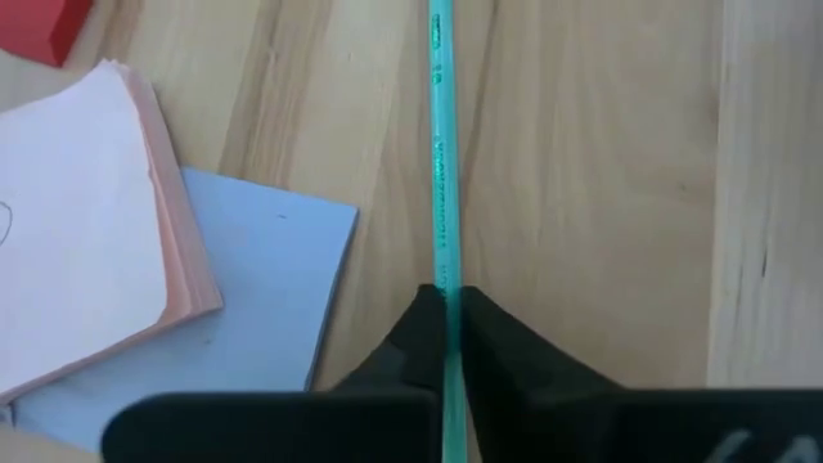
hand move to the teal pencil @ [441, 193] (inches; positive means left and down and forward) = [+0.1, -1.1, +0.4]
